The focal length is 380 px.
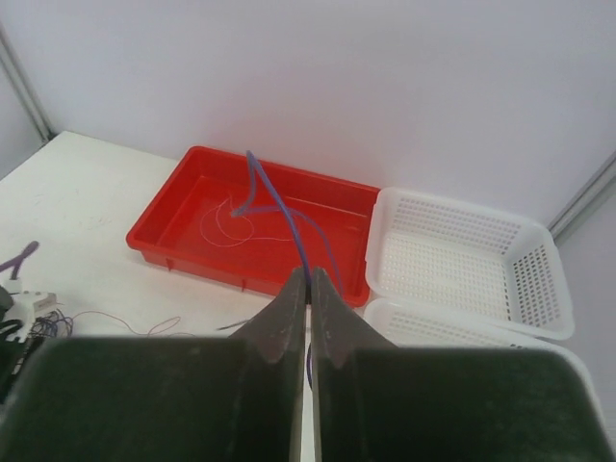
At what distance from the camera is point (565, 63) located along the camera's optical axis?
21.28 inches

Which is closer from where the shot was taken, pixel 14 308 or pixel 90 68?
pixel 14 308

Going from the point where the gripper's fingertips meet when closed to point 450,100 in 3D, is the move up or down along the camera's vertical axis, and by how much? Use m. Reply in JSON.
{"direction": "up", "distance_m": 0.244}

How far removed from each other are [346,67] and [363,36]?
58 mm

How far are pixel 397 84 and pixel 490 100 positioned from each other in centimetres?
15.3

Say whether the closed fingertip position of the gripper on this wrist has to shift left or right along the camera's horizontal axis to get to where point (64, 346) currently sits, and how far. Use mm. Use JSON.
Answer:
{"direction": "left", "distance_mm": 20}

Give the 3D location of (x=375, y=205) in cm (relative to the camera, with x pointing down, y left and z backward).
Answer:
(-6.0, -13.1, -73.6)

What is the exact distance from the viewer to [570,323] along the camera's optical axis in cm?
60.5

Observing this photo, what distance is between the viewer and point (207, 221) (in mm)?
791

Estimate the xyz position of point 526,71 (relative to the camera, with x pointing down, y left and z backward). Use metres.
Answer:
(-0.249, -0.328, -0.563)

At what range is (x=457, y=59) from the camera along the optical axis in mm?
576

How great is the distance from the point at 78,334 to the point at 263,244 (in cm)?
35.6

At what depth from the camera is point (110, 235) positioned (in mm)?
749

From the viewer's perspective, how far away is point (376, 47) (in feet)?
1.95

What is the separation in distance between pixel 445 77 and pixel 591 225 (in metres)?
0.37

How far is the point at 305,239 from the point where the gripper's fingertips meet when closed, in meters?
0.64

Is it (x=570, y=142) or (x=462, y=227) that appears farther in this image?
(x=462, y=227)

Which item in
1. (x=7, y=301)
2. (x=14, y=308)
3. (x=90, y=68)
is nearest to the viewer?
(x=7, y=301)

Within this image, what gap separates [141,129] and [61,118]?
22.9 centimetres

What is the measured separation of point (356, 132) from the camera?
71.9 cm

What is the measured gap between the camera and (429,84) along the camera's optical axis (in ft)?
2.02

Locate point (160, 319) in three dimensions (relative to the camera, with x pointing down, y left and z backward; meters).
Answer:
(0.144, 0.257, -0.646)

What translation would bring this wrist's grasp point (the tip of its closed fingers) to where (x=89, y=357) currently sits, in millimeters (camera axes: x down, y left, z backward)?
(-7, 18, 117)

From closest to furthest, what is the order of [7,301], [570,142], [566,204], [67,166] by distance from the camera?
[7,301]
[570,142]
[566,204]
[67,166]

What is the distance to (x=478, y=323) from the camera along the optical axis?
0.59m

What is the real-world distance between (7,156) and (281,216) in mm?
674
